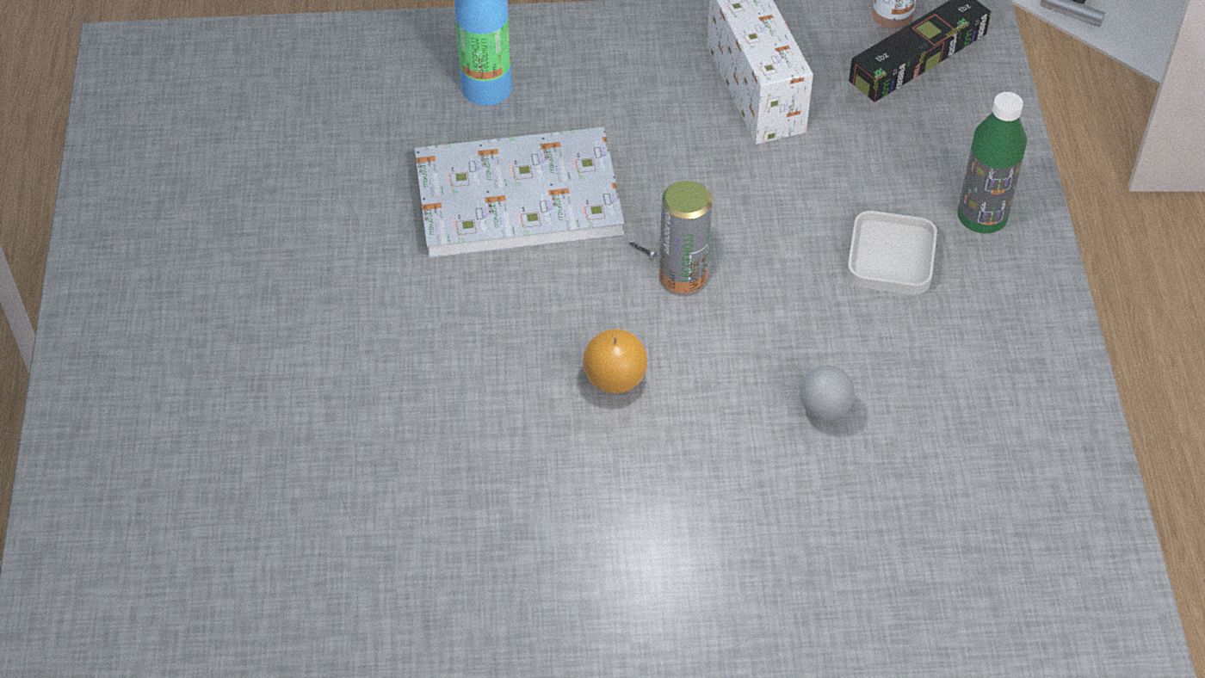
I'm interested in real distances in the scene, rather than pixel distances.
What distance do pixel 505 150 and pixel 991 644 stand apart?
31.18 inches

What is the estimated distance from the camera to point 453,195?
2.185 metres

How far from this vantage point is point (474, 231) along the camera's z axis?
2153 mm

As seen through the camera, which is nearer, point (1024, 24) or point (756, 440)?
point (756, 440)

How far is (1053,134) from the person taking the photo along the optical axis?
10.648 ft

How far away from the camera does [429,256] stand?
2155 millimetres

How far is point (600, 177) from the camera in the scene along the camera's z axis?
7.222 ft

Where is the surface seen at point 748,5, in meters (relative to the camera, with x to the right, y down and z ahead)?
(0.170, -0.388, 2.262)

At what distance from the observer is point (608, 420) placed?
2.021 metres

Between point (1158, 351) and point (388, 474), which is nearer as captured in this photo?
point (388, 474)

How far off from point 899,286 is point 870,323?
0.056m

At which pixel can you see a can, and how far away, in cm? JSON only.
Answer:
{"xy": [685, 237], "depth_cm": 204.1}

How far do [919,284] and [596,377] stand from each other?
14.89 inches

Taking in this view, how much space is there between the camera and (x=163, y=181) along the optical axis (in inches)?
87.61

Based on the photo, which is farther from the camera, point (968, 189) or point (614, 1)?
point (614, 1)

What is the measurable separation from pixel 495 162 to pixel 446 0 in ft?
4.278

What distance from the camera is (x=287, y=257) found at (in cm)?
215.6

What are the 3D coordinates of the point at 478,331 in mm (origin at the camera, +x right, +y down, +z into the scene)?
(-134, -8, 2092)
